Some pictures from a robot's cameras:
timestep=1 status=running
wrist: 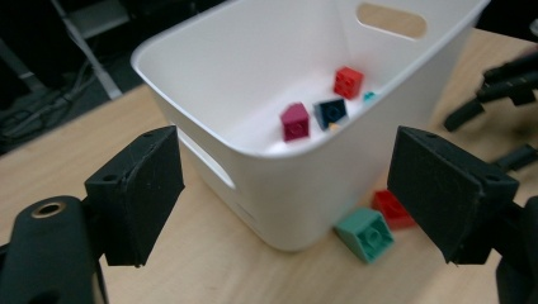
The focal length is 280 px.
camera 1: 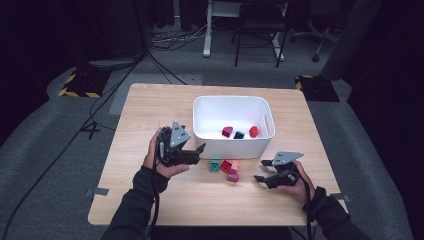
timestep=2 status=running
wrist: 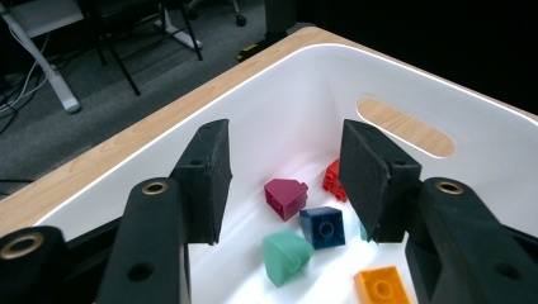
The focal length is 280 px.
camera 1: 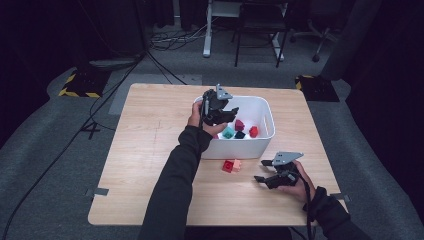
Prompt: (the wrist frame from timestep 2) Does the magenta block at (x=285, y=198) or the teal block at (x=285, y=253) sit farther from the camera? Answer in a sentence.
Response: Of the magenta block at (x=285, y=198) and the teal block at (x=285, y=253), the one with the larger depth is the magenta block.

